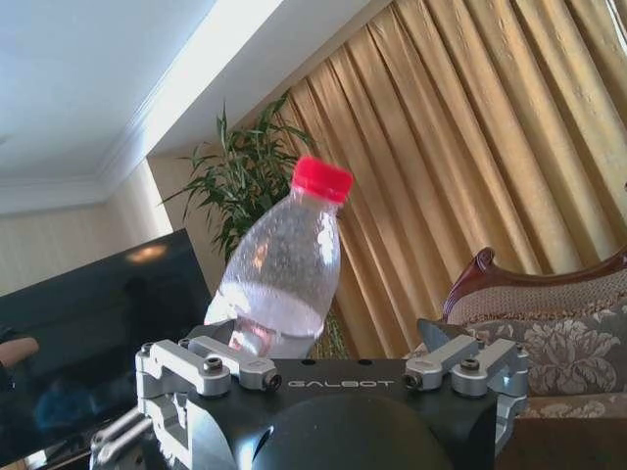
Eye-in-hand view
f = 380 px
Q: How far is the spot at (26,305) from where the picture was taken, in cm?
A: 201.8 cm
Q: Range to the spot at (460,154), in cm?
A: 212.8 cm
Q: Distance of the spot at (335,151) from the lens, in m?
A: 2.637 m
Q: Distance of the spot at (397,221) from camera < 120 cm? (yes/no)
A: no
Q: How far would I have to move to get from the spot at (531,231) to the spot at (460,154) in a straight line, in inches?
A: 21.8 in
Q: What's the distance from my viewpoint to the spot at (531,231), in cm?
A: 197.8 cm
